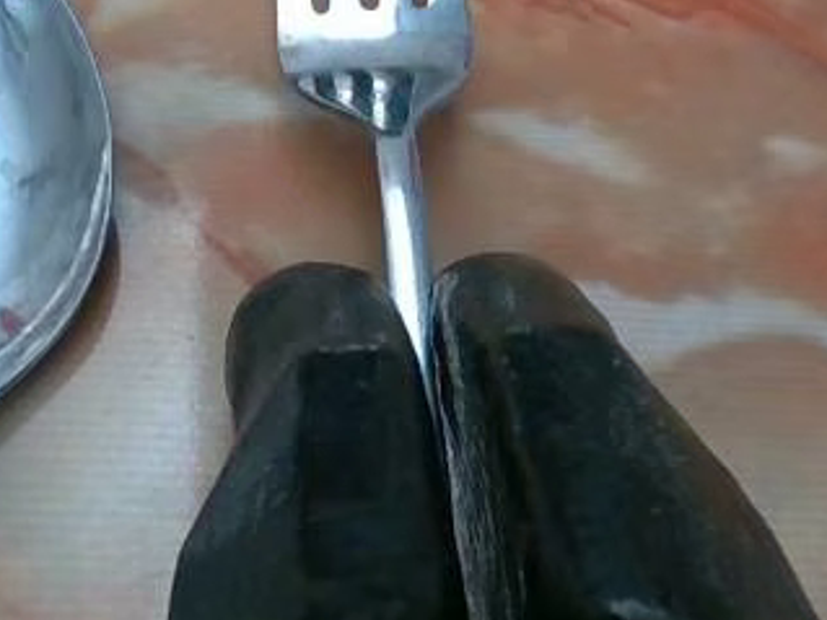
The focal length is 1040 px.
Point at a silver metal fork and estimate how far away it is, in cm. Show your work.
Pixel: (377, 63)
Opposite edges: (281, 60), (470, 50)
Span in the image = √((470 − 281)² + (60 − 50)²) = 189 px
Actual span ≈ 2.3 cm
Distance = focal length × actual span ÷ span in the image = 1040 × 2.3 ÷ 189 = 12.7 cm
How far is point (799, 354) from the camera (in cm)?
11.6
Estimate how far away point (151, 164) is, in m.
0.119
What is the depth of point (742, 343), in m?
0.116
